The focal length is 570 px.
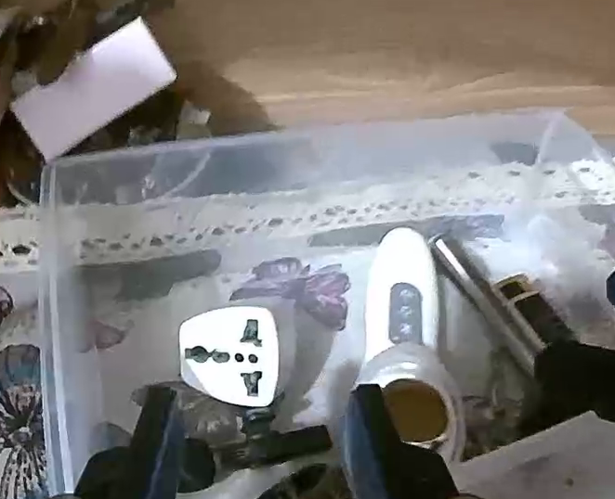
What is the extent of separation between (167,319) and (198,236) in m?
0.044

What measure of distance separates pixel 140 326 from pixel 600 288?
23.3cm

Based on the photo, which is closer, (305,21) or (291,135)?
(291,135)

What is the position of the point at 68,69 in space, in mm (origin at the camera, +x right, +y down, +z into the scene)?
(-103, -80, 225)

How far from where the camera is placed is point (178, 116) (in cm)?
28.5

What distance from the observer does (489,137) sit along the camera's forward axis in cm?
27.8

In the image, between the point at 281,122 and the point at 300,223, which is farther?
the point at 281,122

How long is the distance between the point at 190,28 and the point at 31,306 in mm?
176

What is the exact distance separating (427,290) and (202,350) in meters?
0.106

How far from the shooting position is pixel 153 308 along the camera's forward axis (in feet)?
0.824

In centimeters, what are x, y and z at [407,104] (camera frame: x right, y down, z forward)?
(6.9, -9.9, 37.9)

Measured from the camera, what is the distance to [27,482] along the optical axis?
0.179 meters

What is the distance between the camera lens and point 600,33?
37.9 cm

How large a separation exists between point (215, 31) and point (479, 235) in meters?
0.190

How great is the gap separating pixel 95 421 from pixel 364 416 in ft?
0.445

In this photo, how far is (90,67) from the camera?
9.00 inches

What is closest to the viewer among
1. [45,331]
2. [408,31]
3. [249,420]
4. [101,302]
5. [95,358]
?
[45,331]

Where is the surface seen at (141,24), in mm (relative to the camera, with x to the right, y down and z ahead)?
(-71, -99, 230)

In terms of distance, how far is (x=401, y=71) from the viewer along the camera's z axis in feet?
1.183

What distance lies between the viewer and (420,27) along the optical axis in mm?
342

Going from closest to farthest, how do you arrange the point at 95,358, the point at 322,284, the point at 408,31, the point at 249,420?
the point at 249,420 < the point at 95,358 < the point at 322,284 < the point at 408,31

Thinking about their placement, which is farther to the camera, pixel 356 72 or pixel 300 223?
pixel 356 72

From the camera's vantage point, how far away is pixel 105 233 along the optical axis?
0.241 m
